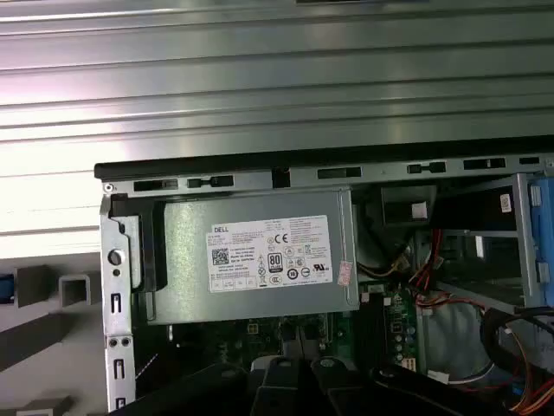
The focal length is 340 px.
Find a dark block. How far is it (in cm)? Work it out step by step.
Location: (472, 212)
Opposite edges: (473, 193), (473, 230)
Apparent size = 230 - 193 = 37 px
True size ≈ 2.9 cm
Distance from the camera = focal length * true size / apparent size = 340 * 2.9 / 37 = 26.6 cm
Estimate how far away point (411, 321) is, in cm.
35.4
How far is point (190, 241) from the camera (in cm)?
21.4
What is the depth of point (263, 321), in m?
0.348
